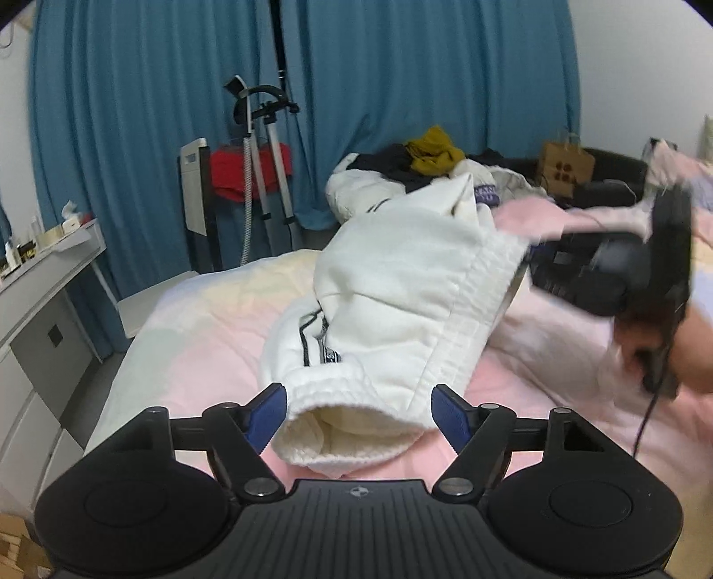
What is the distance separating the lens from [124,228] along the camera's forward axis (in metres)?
1.361

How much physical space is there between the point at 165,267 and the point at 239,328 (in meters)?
1.426

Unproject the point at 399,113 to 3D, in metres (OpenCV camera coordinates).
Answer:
(0.195, -0.945, 1.403)

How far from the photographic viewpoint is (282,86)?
4.154 feet

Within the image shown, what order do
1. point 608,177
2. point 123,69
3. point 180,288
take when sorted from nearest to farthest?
1. point 180,288
2. point 123,69
3. point 608,177

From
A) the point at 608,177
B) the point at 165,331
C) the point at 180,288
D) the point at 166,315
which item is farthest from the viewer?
the point at 608,177

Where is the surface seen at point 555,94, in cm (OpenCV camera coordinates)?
(118.5, -129.9, 144.4)

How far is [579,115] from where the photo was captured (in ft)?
4.978

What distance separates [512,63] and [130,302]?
88.25 inches

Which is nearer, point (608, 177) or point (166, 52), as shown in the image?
point (166, 52)

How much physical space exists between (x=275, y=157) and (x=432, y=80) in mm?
883

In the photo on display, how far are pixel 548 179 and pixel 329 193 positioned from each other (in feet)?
3.869

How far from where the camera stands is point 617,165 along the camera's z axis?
4.037ft

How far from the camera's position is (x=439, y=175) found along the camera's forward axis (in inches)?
46.29

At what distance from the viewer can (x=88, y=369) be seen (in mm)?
1432

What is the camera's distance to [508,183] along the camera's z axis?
1.151m

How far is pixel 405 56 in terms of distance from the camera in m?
1.252

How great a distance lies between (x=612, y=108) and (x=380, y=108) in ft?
4.625

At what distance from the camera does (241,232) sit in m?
1.477

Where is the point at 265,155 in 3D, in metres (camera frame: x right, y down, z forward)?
(-0.405, -0.672, 1.308)

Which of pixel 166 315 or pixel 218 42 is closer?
pixel 166 315

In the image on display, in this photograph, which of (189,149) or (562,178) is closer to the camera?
(189,149)

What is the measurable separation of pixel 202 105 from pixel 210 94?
0.063m
